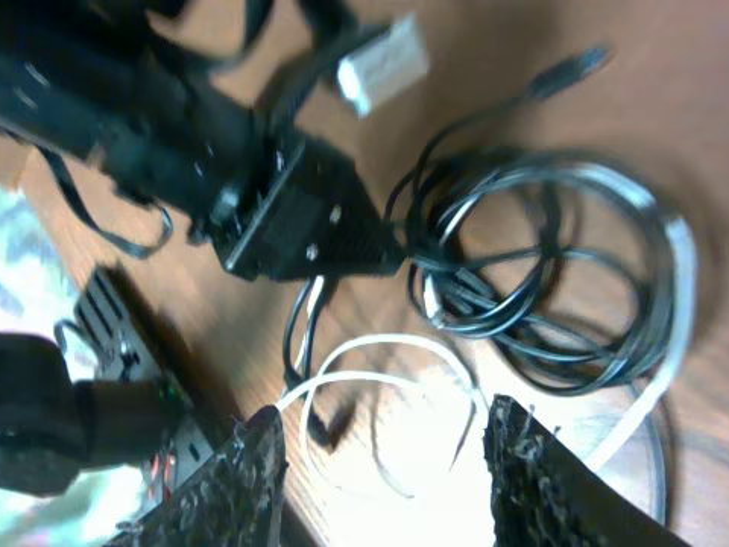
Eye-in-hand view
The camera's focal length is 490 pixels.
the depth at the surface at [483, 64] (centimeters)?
30.7 cm.
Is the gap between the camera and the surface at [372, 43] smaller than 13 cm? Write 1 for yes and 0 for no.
0
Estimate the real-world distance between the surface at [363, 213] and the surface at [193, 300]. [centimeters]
24.5 cm.
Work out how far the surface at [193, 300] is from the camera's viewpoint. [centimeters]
43.3 cm.
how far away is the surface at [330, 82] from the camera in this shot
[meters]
0.212 m.
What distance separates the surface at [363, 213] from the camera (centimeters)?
24.5 cm.
